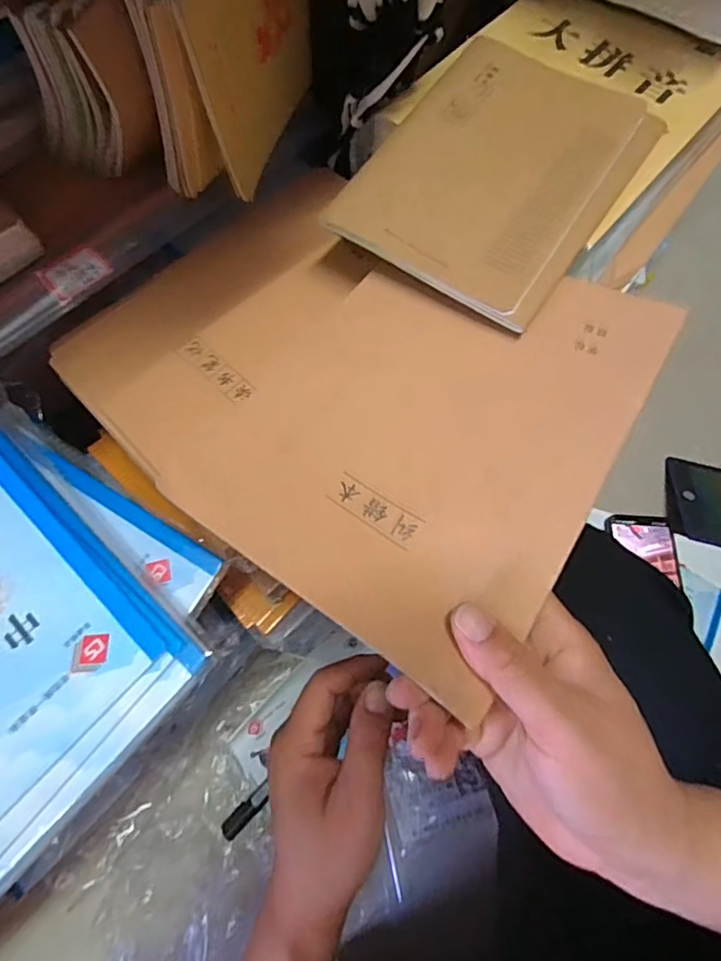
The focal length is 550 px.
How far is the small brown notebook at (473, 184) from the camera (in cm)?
35.9
